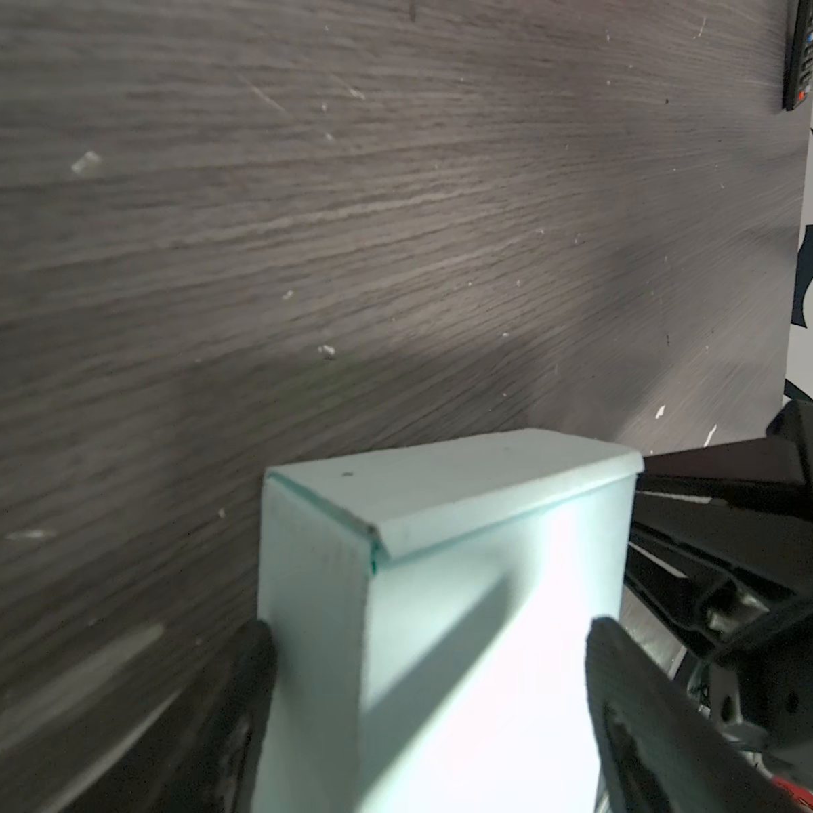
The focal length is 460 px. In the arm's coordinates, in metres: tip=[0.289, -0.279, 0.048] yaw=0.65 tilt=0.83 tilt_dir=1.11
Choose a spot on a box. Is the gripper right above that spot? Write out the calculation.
Box: at (462, 632)
Going straight down, the gripper lands at: (421, 648)
Offset right in the picture ≈ 0.000 m
Offset up in the picture ≈ 0.009 m
Picture right, in the arm's axes = (cos(yaw), sin(yaw)) = (cos(0.65), sin(0.65)) = (0.796, 0.605)
Picture up, in the arm's axes = (-sin(yaw), cos(yaw)) = (-0.605, 0.796)
Move = offset right × picture right + offset up × picture up = 0.000 × (0.796, 0.605) + 0.009 × (-0.605, 0.796) = (-0.005, 0.007) m
Goal = tip + move = (0.289, -0.279) + (-0.005, 0.007) = (0.284, -0.272) m
Distance to move = √((-0.005)² + 0.007²) = 0.009 m
Lined up (within 0.02 m)? 0.009 < 0.02, so yes
